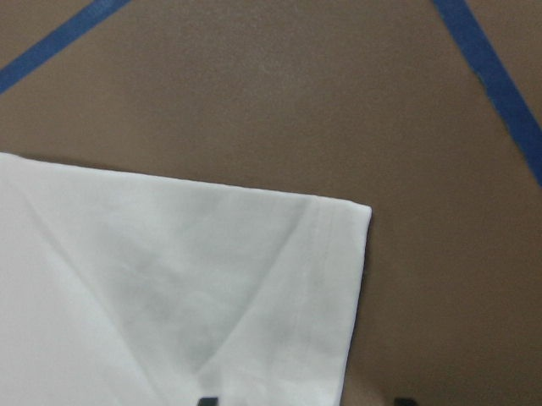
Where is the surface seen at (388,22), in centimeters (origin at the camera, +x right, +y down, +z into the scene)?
(4.5, -7.0, 15.2)

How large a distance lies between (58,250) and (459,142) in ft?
0.59

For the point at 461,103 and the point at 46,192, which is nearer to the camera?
the point at 461,103

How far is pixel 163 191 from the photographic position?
171 mm

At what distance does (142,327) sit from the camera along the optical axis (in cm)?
17.3

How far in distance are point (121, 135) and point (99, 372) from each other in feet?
0.35

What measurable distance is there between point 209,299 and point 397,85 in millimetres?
116

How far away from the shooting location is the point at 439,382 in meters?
0.15

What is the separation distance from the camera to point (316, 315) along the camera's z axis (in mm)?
158

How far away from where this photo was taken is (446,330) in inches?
5.91

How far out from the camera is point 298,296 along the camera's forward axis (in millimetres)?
159

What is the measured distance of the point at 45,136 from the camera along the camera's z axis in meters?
0.18

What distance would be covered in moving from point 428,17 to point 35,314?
0.21 metres

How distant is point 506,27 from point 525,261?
87 mm

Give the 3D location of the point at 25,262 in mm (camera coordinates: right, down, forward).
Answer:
(-116, 29, 185)

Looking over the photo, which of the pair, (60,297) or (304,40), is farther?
(60,297)

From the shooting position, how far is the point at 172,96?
0.17 metres

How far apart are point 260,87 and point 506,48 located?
9.4 cm

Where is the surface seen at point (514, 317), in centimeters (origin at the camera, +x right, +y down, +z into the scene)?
(9.0, 4.3, 14.5)

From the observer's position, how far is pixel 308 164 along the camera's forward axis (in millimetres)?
160

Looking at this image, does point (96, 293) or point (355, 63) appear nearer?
point (355, 63)
